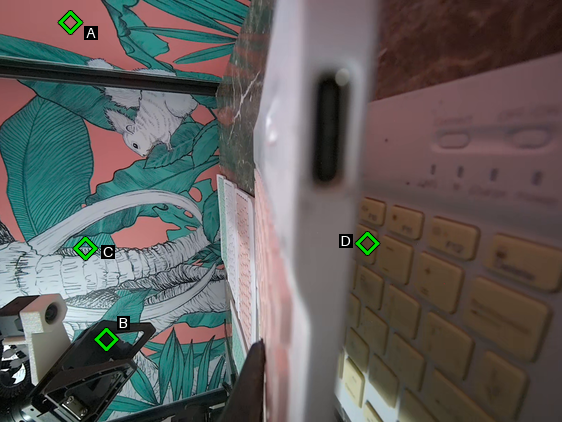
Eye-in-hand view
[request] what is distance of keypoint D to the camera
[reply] Approximately 10.7cm
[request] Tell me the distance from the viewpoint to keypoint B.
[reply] Approximately 29.8cm
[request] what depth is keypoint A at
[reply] Approximately 39.7cm
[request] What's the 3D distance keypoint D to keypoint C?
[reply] Approximately 81.3cm
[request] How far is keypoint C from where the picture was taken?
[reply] Approximately 65.3cm
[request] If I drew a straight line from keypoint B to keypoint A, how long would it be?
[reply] Approximately 48.3cm
